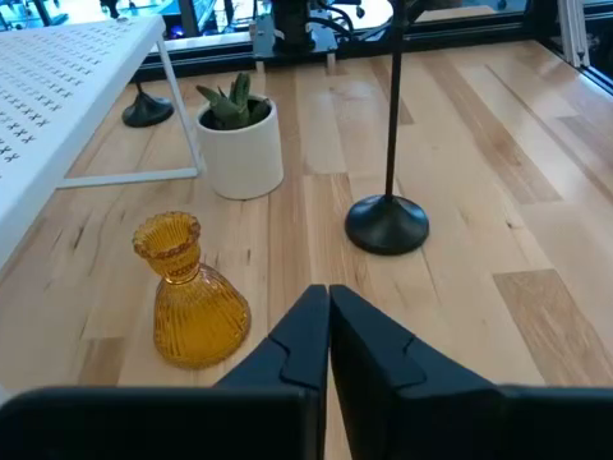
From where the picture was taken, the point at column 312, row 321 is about 3.2 in away.
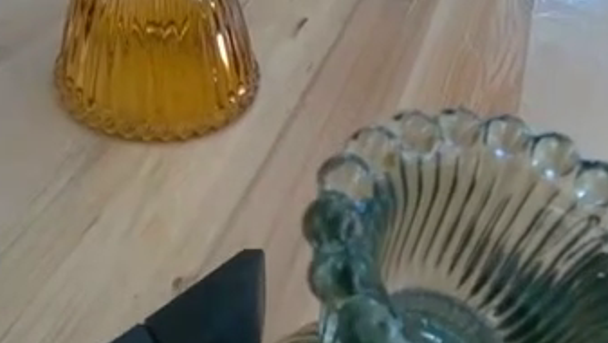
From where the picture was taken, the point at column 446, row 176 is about 3.1 in away.
